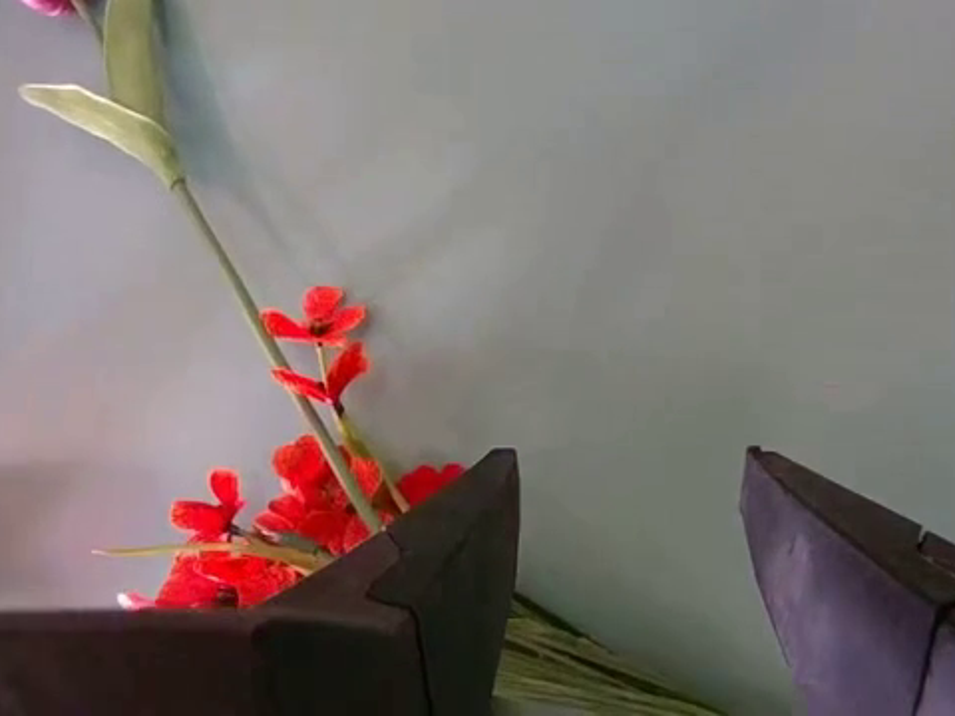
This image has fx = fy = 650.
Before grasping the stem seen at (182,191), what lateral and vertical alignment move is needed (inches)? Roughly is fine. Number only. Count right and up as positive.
-6, 1
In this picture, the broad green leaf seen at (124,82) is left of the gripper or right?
left
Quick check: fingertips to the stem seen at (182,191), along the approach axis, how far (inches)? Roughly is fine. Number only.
6
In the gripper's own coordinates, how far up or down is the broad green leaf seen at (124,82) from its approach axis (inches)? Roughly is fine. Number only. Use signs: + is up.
3
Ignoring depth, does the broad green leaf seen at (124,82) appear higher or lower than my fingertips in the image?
higher
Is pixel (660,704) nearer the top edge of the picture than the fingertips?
no
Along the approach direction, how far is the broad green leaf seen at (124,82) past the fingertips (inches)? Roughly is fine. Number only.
7
